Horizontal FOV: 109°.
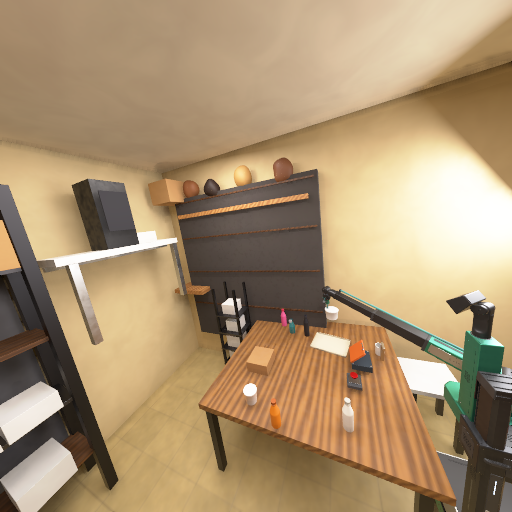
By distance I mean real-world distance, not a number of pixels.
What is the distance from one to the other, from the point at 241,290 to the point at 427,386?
2.020 meters

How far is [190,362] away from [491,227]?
12.845 ft

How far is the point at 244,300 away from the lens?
8.274 ft

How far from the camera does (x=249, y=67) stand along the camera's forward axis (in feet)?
3.472

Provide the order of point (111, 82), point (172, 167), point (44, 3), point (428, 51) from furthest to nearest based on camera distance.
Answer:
point (172, 167)
point (428, 51)
point (111, 82)
point (44, 3)

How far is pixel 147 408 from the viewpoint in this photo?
2288 millimetres

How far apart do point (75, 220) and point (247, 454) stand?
2.815 meters

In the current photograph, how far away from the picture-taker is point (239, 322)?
224.6cm

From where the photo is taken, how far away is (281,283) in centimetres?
224.4

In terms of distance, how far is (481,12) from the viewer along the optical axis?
2.996ft

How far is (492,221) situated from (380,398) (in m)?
1.711

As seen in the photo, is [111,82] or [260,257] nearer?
[111,82]

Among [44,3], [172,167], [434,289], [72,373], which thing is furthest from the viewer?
[172,167]

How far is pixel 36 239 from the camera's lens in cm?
158.0

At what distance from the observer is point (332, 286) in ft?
7.053

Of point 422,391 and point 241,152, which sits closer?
point 422,391

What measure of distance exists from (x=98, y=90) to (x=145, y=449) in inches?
120.53

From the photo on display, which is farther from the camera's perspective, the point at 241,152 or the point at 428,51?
the point at 241,152

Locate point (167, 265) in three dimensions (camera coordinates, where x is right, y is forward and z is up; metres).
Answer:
(-1.356, 2.787, -0.146)

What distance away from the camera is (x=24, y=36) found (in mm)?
758

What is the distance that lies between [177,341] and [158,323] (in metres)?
0.512

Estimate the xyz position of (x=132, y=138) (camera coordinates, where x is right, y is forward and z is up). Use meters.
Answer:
(-1.128, 1.661, 1.073)

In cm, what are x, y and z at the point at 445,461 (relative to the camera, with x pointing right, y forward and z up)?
(137.5, 132.0, -149.1)
